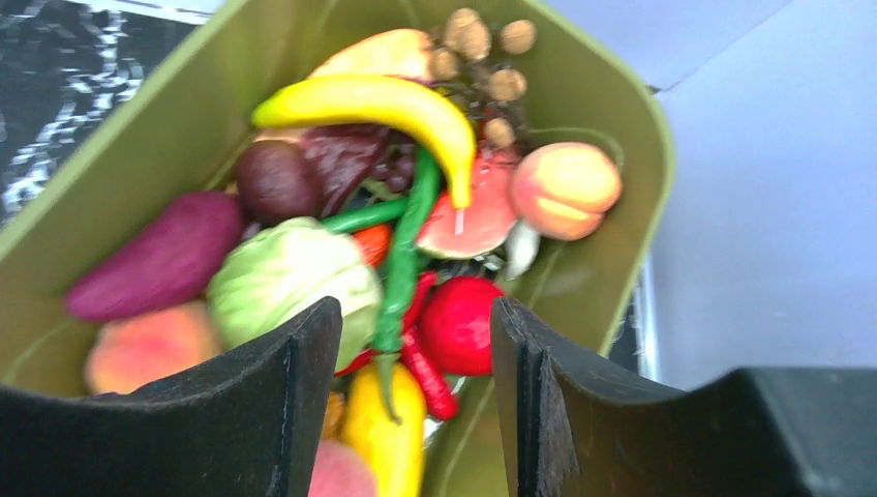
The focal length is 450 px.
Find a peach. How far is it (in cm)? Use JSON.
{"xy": [565, 186], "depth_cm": 30.3}
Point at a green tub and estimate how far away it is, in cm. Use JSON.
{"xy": [156, 154], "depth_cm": 23.9}
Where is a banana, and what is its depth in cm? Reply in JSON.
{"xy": [345, 98], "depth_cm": 30.3}
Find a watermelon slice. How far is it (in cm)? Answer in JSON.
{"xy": [488, 214], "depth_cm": 34.5}
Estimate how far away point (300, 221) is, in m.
0.273
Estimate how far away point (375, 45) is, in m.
0.332
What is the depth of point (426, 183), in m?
0.336
